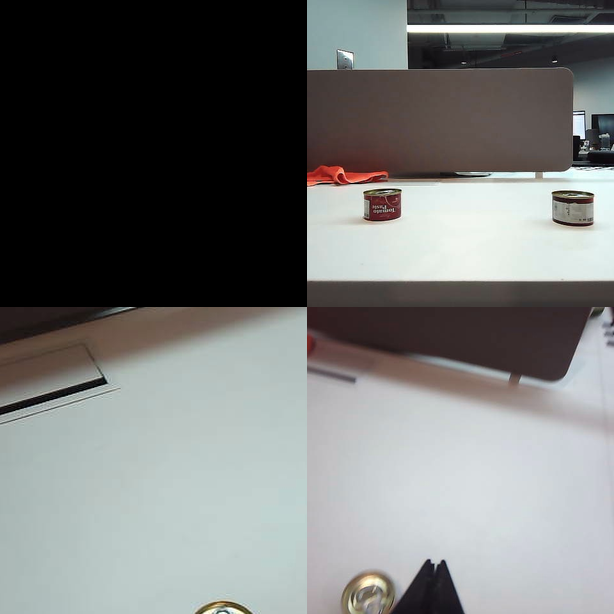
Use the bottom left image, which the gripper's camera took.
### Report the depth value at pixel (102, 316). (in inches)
28.4

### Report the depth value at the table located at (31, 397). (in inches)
23.8

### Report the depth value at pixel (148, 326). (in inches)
27.4

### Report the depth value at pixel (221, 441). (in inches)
21.1

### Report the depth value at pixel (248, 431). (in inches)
21.4

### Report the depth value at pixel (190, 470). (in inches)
20.0

